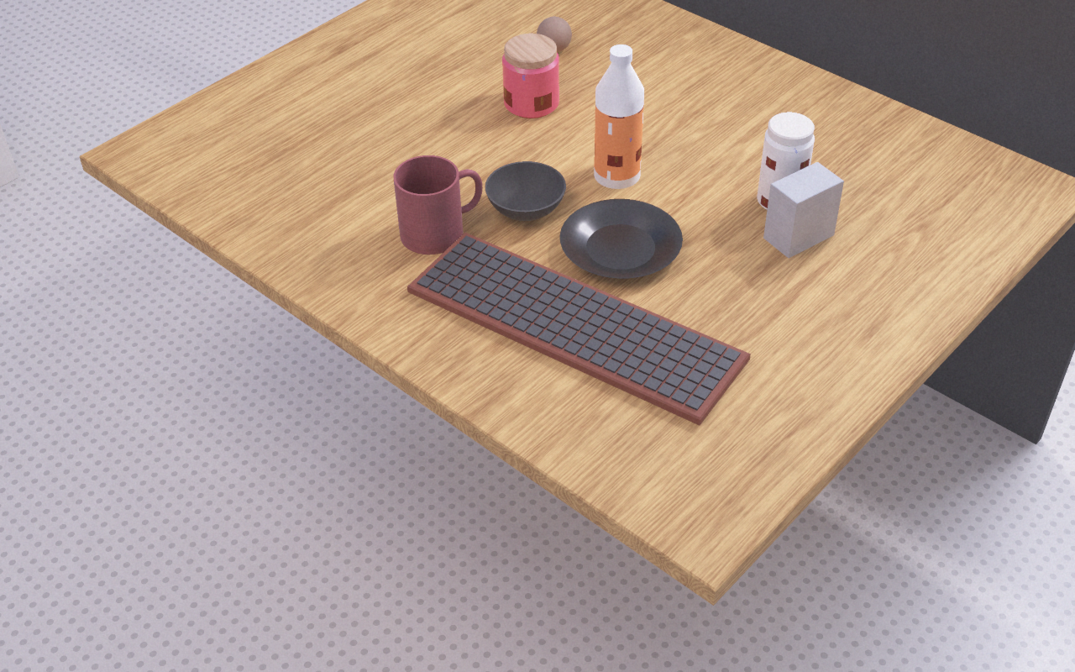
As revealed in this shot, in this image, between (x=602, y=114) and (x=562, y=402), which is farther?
(x=602, y=114)

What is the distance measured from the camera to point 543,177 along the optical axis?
6.210 feet

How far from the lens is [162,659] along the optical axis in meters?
2.15

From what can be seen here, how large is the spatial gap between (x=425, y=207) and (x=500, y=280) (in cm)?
13.7

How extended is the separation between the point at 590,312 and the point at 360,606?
784 millimetres

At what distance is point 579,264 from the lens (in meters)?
1.77

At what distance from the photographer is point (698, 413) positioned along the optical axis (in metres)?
1.58

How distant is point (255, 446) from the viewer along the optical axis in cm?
246.4

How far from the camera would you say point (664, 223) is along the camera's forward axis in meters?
1.83

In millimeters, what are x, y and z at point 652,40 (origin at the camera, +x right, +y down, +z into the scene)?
(188, -481, 2183)

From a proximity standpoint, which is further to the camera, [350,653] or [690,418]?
[350,653]

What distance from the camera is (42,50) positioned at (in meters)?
3.43

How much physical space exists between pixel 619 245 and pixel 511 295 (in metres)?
0.18

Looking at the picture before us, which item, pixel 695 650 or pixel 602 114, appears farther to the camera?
pixel 695 650

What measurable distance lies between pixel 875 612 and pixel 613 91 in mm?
980

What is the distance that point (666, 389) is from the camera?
1.61 meters

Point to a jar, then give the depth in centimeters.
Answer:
(531, 76), 197.4 centimeters

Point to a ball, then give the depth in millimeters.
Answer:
[556, 31], 2120 millimeters

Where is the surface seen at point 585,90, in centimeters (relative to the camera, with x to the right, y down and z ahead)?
(7.5, -38.3, 208.6)
